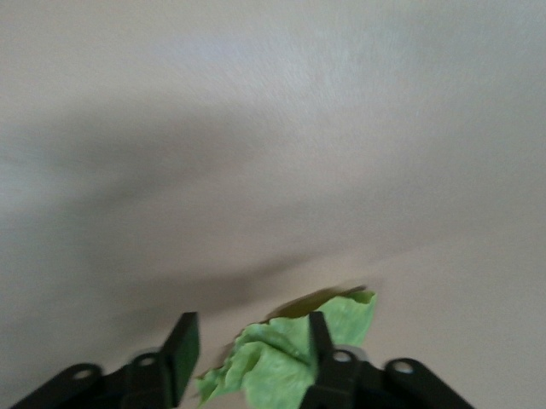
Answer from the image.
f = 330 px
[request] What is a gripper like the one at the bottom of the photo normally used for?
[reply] It is used for grasping and picking up objects.
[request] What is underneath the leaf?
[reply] A plain pale surface.
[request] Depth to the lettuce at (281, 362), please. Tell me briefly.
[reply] Close to 22.9 cm.
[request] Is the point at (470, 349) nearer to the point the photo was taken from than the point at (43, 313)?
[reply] No
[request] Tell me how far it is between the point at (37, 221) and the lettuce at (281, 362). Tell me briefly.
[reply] roughly 17.8 cm
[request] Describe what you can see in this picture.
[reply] A crinkled green leaf that looks like lettuce lies on a plain pale surface, with two black gripper fingers reaching in around it.
